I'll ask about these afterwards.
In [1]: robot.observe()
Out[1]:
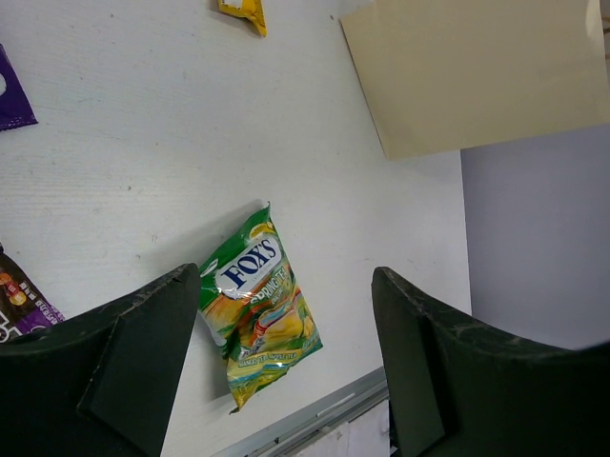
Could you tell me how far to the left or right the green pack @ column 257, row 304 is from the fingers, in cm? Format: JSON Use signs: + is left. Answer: {"left_cm": 2.9}
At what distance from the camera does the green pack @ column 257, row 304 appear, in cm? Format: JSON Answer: {"estimate_cm": 31.9}
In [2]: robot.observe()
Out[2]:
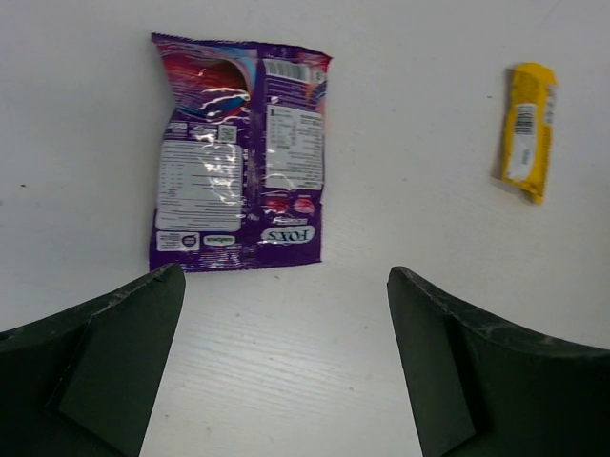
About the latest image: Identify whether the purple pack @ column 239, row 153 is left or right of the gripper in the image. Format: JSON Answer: {"estimate": "left"}
